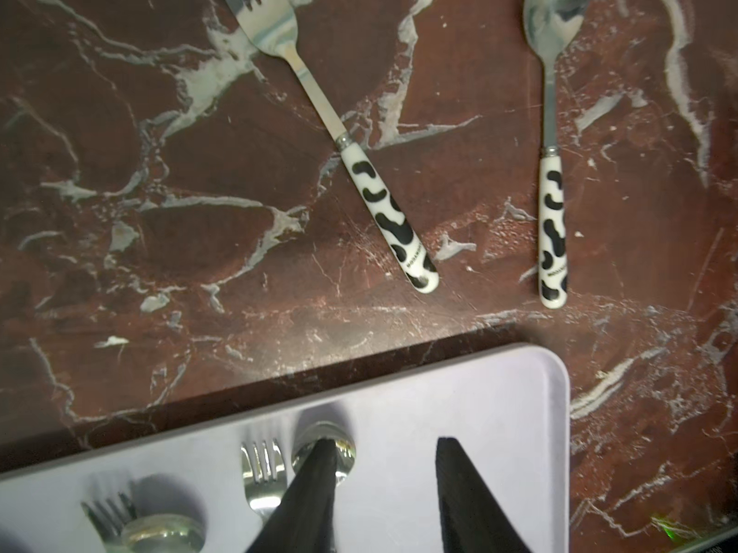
Given 40 centimeters, is point (643,325) nearer the camera than that? Answer: Yes
Which is farther away in this picture, point (179,212) or point (376,349)? Answer: point (376,349)
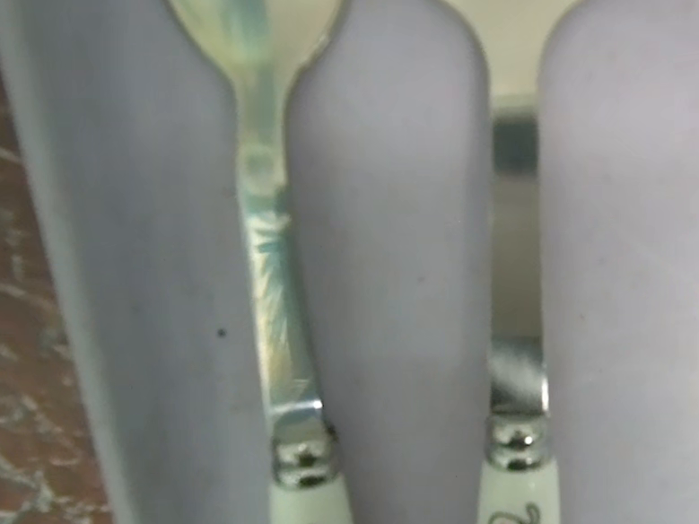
Given 10 centimeters, is point (57,157) nearer the camera than that? Answer: Yes
Which is farther away in this picture, point (590,100) or point (46,461)? Answer: point (46,461)
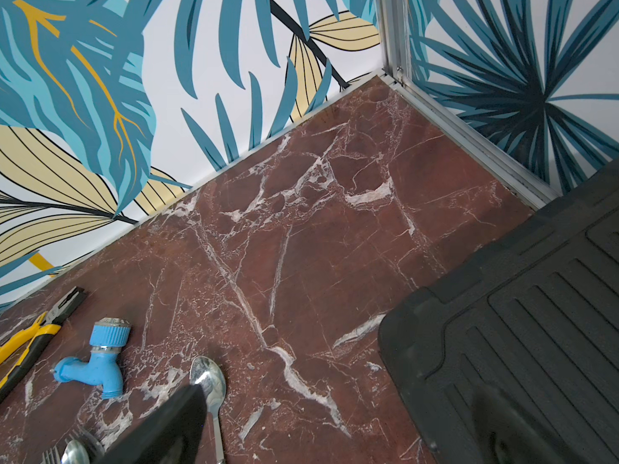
Given 50 centimeters, is point (338,226) nearer the camera than that? Answer: Yes
Which is farther away in this picture, point (88,388) or point (237,429)? Answer: point (88,388)
